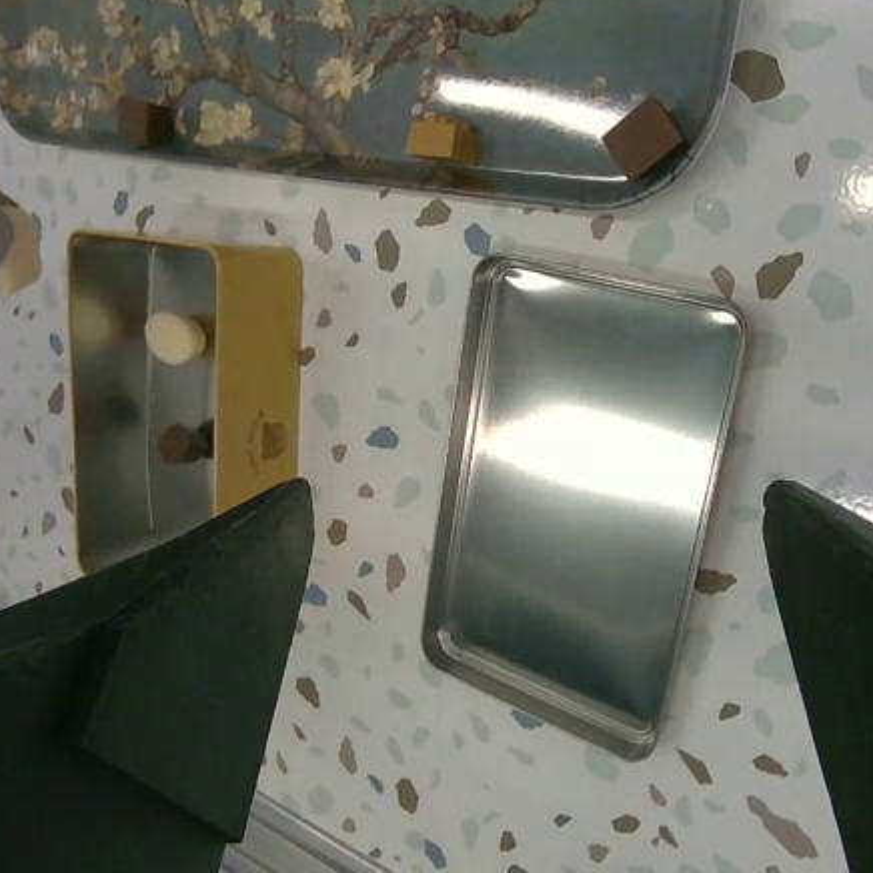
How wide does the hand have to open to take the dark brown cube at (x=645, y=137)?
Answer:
about 2.3 cm
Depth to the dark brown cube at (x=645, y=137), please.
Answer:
about 27.6 cm
